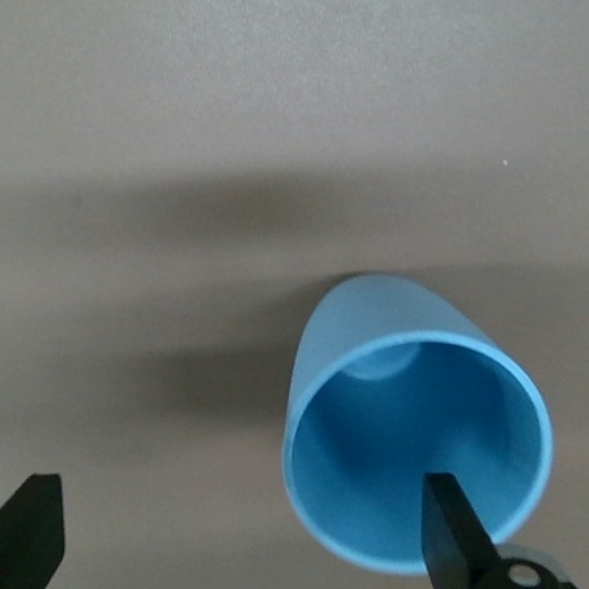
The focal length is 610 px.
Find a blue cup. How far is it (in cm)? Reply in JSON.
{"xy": [401, 395], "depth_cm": 27.1}
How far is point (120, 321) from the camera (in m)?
0.28
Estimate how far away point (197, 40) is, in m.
0.25
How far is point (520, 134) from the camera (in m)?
0.26
